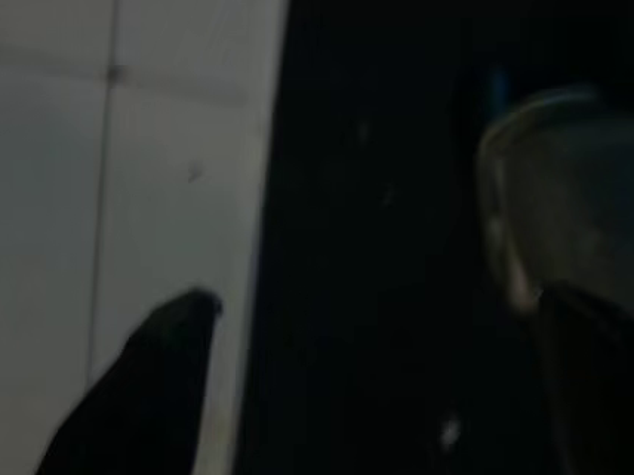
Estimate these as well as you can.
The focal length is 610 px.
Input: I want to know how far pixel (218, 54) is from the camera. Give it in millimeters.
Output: 582 millimeters
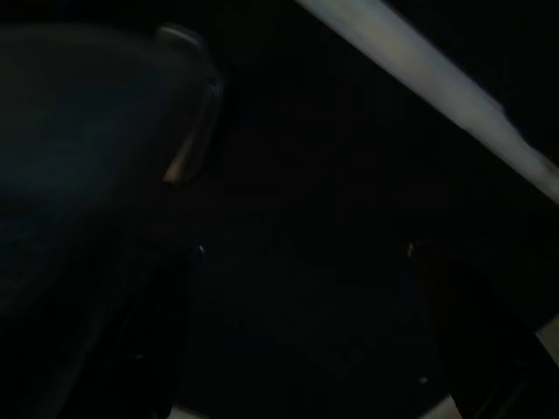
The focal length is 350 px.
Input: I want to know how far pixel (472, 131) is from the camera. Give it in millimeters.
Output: 486 millimeters
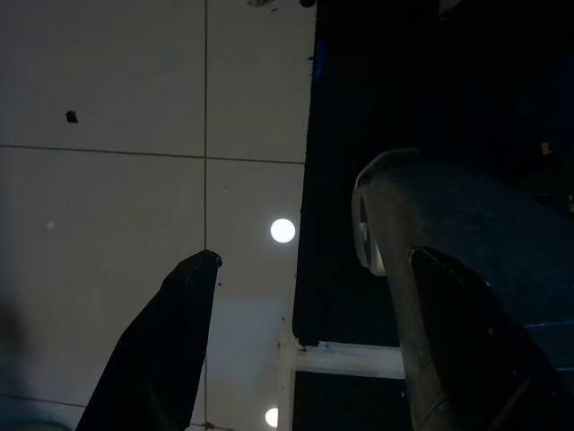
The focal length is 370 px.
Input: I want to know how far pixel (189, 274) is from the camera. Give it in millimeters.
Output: 91 millimeters
